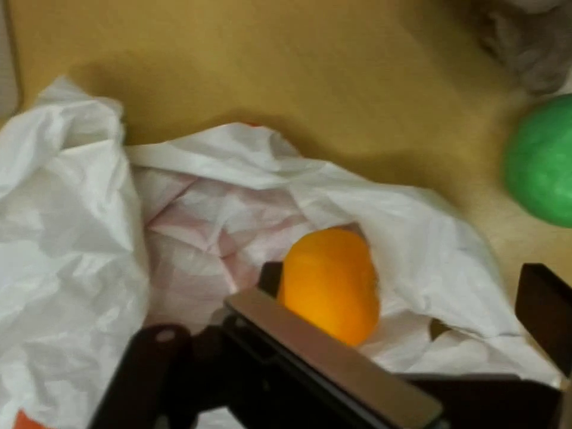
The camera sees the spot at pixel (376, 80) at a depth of 29.1 cm.
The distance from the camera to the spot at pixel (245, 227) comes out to 31.9 cm.
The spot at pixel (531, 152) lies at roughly 22.7 cm from the camera.
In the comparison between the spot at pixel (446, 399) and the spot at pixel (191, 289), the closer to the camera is the spot at pixel (446, 399).
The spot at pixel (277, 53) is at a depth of 30.4 cm.
